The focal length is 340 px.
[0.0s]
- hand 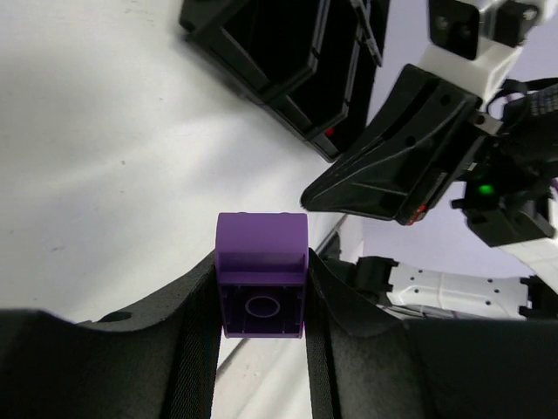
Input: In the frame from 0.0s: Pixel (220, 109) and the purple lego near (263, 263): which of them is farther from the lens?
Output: Pixel (220, 109).
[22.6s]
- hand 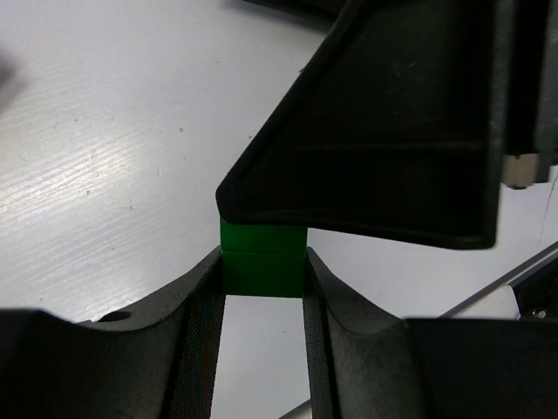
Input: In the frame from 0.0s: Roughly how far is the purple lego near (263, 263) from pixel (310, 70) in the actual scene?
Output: 11.4 inches.
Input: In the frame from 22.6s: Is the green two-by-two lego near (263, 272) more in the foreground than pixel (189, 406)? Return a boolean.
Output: False
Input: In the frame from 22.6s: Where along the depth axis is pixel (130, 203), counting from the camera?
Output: 10.9 inches.
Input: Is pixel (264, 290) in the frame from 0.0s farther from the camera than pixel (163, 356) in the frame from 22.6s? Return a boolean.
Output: True
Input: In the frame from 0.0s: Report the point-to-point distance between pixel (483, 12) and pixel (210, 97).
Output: 9.2 inches.
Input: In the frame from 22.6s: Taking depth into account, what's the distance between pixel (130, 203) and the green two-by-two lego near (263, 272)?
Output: 7.4 inches.
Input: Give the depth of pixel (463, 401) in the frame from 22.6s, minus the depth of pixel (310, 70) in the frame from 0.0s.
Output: -12.7 inches.
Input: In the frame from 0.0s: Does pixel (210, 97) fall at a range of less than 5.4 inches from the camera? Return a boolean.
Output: False
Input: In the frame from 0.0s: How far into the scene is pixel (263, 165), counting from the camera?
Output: 17.5 inches.
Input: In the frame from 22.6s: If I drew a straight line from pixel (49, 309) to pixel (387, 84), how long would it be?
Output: 11.6 inches.
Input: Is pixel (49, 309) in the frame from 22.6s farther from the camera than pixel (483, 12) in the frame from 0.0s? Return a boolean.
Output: True
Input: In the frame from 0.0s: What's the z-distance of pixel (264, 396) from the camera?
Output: 22.4 inches.
